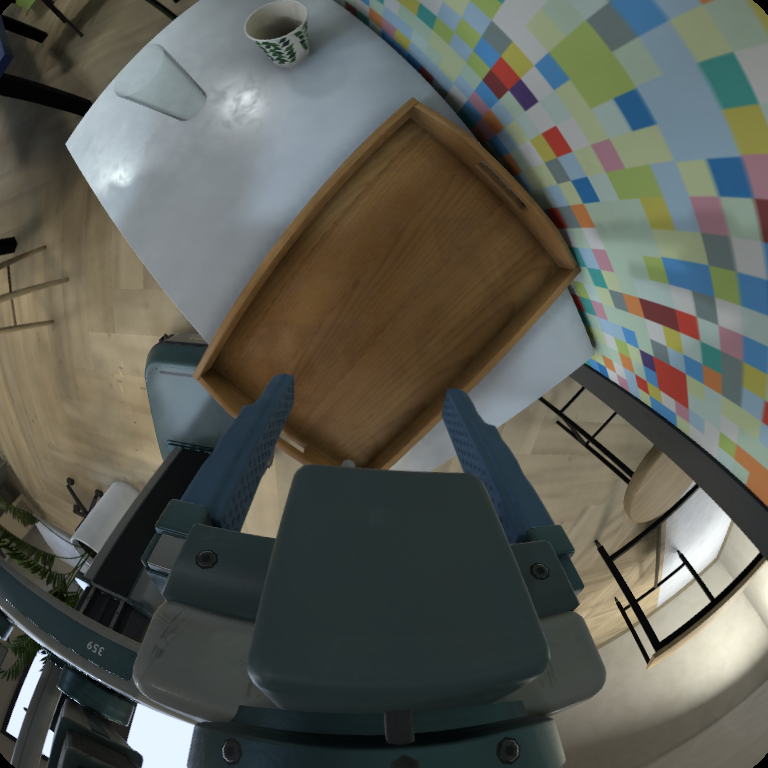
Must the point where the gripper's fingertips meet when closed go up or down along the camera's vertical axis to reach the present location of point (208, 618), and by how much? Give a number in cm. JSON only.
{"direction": "down", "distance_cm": 3.2}

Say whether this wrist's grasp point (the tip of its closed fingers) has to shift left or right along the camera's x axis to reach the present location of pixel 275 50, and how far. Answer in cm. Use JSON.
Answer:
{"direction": "left", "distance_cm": 12.2}

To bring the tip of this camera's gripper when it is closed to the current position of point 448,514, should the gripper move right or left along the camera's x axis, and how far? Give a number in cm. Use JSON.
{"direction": "right", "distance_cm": 1.6}

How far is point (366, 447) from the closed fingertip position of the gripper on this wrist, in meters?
0.34

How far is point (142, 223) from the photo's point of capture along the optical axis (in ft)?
1.11

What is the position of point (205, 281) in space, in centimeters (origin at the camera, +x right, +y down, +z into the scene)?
(-24.8, -14.2, 38.4)

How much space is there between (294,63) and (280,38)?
0.08 m

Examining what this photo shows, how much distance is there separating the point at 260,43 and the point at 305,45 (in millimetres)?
65

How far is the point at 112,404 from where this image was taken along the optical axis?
1218 mm

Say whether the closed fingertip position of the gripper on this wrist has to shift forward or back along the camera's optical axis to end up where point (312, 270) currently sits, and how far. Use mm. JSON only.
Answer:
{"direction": "forward", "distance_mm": 213}

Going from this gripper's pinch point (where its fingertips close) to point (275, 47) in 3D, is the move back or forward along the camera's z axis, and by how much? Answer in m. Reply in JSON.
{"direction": "forward", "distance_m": 0.042}

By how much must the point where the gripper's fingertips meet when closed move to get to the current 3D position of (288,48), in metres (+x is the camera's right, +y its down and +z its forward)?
(-0.107, -0.408, 0.051)

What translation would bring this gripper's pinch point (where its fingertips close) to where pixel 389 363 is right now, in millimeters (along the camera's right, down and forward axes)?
(15, -34, 268)

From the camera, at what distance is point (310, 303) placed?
1.307 feet

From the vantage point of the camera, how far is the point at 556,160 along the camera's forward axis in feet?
0.80

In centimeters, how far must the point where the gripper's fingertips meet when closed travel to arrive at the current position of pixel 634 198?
28.0

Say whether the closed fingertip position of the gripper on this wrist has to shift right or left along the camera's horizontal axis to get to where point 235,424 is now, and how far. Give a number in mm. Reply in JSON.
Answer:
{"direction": "left", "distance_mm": 48}

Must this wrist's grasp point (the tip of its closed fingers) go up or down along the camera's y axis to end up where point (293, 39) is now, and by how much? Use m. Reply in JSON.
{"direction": "up", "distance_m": 0.404}

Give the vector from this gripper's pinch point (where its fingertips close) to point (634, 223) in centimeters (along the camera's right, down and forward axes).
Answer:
(23.9, -15.5, 3.8)

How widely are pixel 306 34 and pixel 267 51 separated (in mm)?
52
